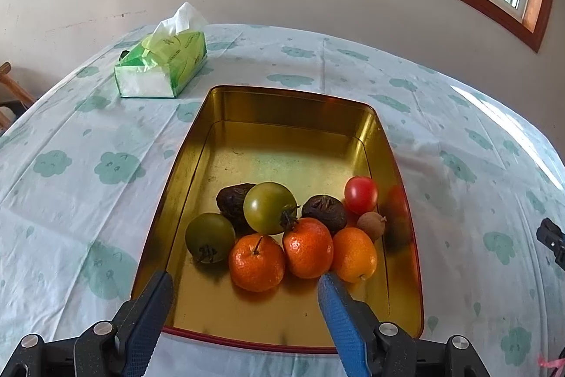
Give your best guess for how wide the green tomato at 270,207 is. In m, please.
The width of the green tomato at 270,207 is 0.035 m.
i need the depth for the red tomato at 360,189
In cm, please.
Along the camera's viewing axis, the red tomato at 360,189 is 21.1 cm out.
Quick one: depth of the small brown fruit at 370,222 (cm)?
The range from the camera to the small brown fruit at 370,222 is 19.9 cm.
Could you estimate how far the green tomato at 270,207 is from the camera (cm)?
From where the picture was taken, the green tomato at 270,207 is about 16.9 cm away.
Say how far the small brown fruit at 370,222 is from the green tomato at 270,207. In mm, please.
The distance separating the small brown fruit at 370,222 and the green tomato at 270,207 is roughly 91 mm.
